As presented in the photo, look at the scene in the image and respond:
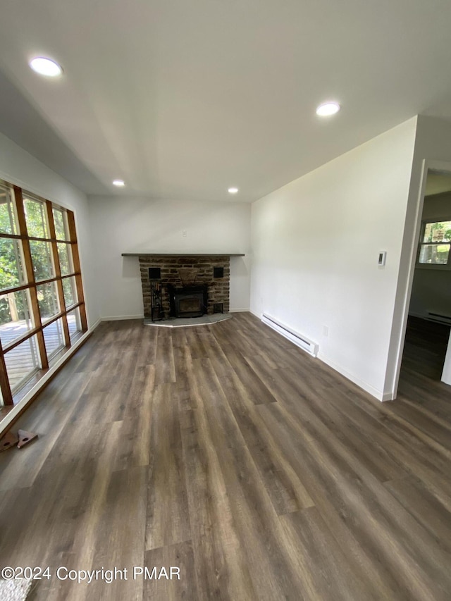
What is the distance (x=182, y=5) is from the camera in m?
1.04

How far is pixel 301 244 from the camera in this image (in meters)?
3.50

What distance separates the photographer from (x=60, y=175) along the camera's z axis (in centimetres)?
334

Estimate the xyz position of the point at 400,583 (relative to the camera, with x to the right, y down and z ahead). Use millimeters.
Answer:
(759, 1229, 1034)

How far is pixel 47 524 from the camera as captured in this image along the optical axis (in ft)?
4.12

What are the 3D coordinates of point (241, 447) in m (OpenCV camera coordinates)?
(0.12, 1.08, 1.76)

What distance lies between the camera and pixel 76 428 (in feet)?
6.41

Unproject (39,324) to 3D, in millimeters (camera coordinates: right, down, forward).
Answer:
(-2024, 261, 2600)

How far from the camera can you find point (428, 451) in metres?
1.73

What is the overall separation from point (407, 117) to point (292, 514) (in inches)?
114

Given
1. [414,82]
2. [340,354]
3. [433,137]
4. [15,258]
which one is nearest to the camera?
[414,82]

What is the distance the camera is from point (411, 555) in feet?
3.71

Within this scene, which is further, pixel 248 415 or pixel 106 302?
pixel 106 302

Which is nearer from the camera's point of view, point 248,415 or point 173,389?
point 248,415

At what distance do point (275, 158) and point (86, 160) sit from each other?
2.22 metres

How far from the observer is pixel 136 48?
1.27 metres

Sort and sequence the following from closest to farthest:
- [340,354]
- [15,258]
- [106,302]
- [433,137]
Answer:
[433,137] → [15,258] → [340,354] → [106,302]

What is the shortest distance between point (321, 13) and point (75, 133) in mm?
2113

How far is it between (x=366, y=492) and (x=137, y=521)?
1.32 meters

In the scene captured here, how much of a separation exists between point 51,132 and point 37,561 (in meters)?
2.98

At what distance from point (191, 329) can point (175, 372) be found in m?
1.64

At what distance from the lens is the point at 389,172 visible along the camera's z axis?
6.98ft
